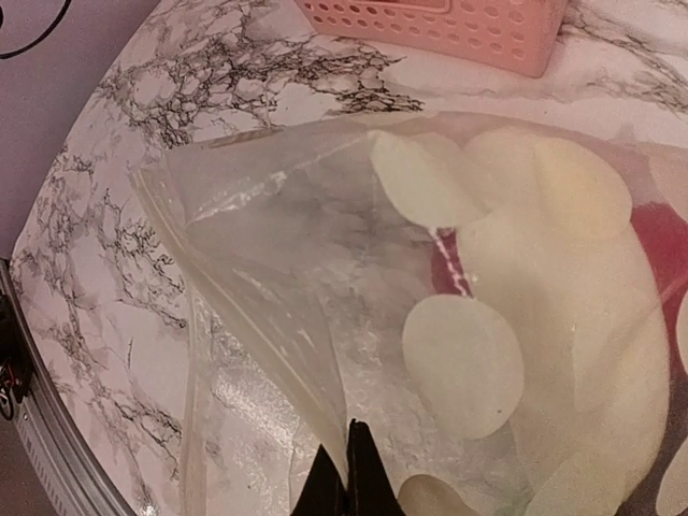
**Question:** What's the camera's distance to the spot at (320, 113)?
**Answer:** 10.2in

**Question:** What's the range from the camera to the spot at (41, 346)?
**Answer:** 13.6in

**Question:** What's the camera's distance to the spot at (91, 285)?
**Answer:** 12.7in

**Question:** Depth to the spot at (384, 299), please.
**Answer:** 7.9in

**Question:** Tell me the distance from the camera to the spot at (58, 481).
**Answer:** 11.0in

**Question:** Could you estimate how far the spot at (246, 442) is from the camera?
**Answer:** 8.3in

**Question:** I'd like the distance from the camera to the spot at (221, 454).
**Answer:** 8.5in

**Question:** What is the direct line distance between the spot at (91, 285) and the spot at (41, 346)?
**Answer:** 5.5in

